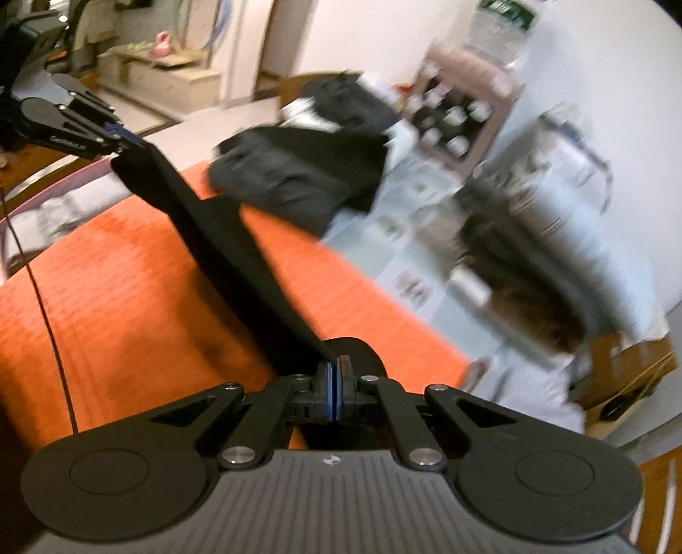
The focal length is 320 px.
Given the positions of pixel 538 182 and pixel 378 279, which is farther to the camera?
pixel 378 279

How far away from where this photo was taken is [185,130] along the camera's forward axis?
205.7 cm

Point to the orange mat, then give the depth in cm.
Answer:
(128, 290), 34.4 cm

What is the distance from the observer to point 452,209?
2.250ft

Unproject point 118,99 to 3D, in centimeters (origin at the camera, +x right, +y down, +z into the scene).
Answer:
(-221.0, -191.4, 225.5)

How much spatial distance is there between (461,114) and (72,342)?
3.140ft

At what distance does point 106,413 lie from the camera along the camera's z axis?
0.248m

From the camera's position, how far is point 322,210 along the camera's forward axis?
456mm

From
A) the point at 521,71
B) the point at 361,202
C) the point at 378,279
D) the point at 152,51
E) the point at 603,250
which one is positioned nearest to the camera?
the point at 603,250

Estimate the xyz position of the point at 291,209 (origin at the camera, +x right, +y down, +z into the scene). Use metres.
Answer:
(-0.062, -0.113, 0.454)

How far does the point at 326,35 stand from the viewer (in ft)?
3.164

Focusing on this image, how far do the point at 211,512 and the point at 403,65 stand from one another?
1213 millimetres

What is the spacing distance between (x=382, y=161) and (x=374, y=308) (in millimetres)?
288

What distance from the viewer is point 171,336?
1.078ft

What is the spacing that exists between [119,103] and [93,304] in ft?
10.455

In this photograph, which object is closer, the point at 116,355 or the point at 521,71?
the point at 116,355

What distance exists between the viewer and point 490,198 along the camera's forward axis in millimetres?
387

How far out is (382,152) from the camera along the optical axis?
540 millimetres

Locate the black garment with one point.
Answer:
(230, 246)
